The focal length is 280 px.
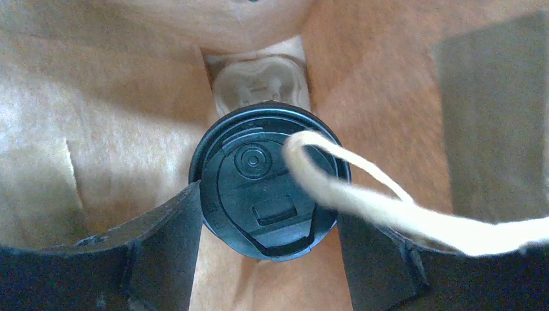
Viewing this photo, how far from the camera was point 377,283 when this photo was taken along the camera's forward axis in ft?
0.100

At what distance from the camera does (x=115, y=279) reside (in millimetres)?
31

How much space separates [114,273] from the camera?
0.031 metres
